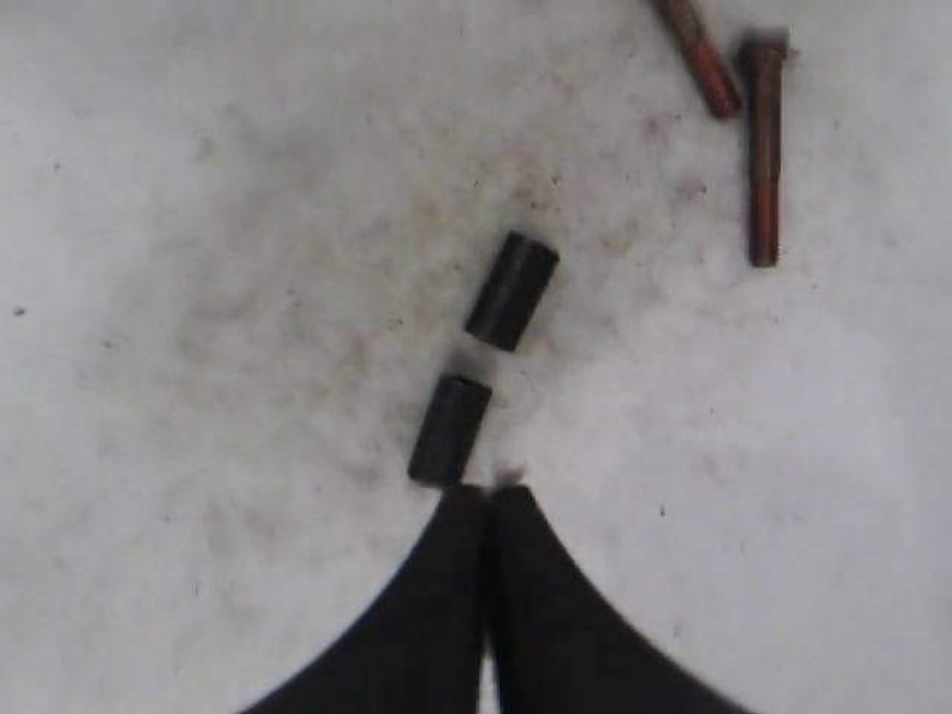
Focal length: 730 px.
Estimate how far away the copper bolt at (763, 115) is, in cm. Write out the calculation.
True size ≈ 7.6 cm
Edge pixels: (763, 33), (763, 267)
Apparent size = 267 - 33 = 234 px
Distance from the camera = focal length · true size / apparent size = 730 · 7.6 / 234 = 23.7 cm
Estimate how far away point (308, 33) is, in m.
0.21
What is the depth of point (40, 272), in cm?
20.5
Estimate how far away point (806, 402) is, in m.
0.26
